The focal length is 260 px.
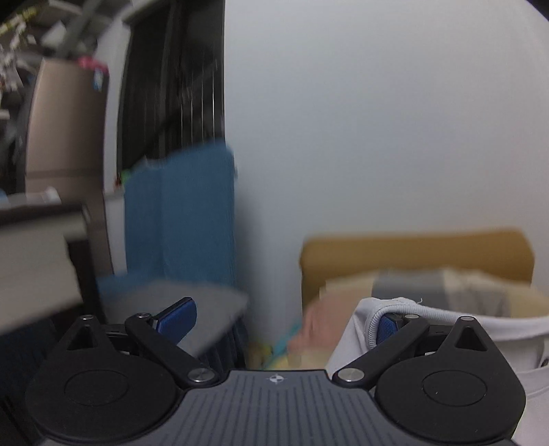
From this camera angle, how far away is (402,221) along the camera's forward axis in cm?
75.7

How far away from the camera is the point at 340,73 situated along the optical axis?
74.4cm

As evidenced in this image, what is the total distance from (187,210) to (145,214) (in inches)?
13.48

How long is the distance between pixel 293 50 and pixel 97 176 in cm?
133.4

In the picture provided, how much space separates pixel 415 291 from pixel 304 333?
226mm

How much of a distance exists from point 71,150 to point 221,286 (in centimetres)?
128.9

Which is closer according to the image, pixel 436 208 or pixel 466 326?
pixel 466 326

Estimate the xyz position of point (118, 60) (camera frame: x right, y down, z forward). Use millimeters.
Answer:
(-1146, -1286, 1231)

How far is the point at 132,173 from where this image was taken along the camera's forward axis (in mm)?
1098

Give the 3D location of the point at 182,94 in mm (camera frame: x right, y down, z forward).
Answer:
(-505, -762, 1126)

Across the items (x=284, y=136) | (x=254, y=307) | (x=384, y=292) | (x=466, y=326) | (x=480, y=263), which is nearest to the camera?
(x=466, y=326)

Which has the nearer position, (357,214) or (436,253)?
(436,253)

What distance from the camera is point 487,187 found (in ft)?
2.052

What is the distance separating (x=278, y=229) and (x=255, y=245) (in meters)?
0.115

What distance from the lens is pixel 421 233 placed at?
2.415 ft

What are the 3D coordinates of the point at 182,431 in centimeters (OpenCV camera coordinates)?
(-2.0, 4.0, 3.9)

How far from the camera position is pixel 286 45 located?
0.787 m

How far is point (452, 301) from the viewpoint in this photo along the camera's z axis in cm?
38.3

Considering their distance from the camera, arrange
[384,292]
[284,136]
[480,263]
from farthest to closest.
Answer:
[284,136] → [480,263] → [384,292]

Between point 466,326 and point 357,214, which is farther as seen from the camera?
point 357,214

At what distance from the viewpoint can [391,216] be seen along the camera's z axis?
0.769m

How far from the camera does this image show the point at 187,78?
1.104 metres

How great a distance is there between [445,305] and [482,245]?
1.247 ft
